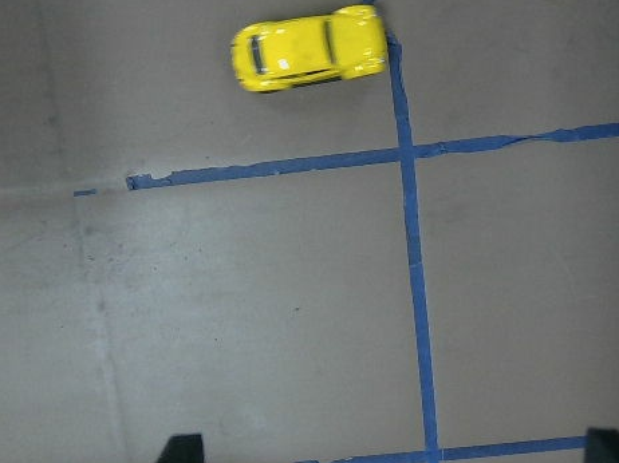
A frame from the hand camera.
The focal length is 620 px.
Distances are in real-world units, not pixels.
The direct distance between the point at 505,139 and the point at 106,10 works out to 31 centimetres.
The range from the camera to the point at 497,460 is 49 centimetres.
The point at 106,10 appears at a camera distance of 45 centimetres.
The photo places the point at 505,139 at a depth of 45 centimetres.
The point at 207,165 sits 47 centimetres from the camera.
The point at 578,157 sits 44 centimetres from the camera.
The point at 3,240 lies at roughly 49 centimetres from the camera.
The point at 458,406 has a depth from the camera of 49 centimetres.
